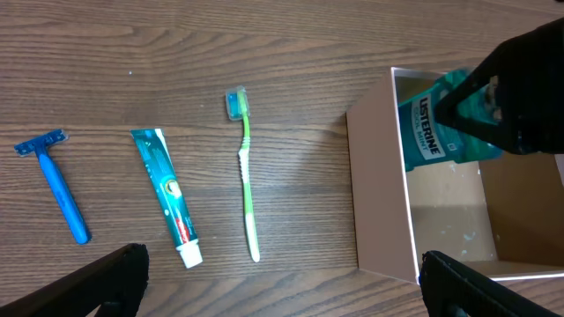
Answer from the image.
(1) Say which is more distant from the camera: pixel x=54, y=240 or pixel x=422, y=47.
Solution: Pixel x=422, y=47
